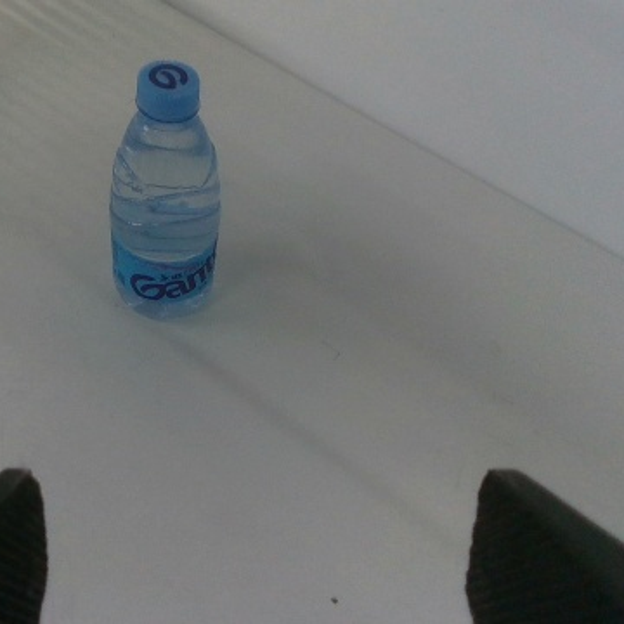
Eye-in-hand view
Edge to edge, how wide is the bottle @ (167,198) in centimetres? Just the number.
6.0
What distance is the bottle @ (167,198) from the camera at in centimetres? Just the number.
42.2
